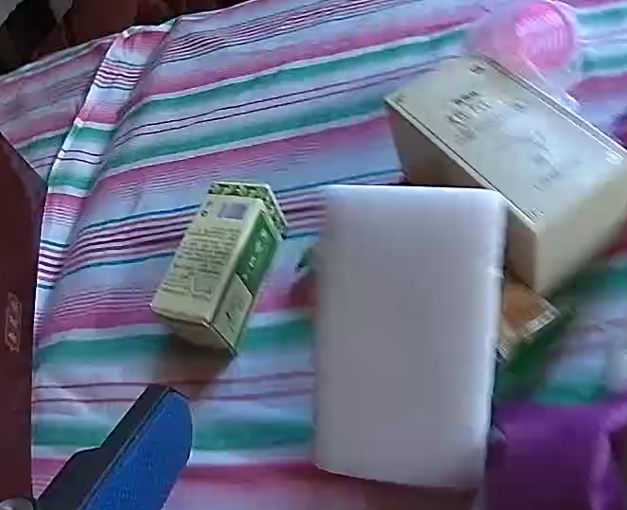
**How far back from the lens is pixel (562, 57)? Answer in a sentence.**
I'd say 23.0 cm.

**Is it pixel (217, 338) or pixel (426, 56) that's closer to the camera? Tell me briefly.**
Looks like pixel (217, 338).

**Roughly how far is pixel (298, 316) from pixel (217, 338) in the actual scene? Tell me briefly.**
Estimated: 3.7 cm.

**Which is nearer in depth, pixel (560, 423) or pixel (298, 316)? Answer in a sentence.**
It looks like pixel (560, 423) is nearer.

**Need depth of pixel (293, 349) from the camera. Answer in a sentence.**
That's 24.4 cm.

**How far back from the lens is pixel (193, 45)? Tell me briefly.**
Somewhere near 42.1 cm.

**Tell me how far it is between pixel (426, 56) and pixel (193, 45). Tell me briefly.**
Around 19.0 cm, point to point.

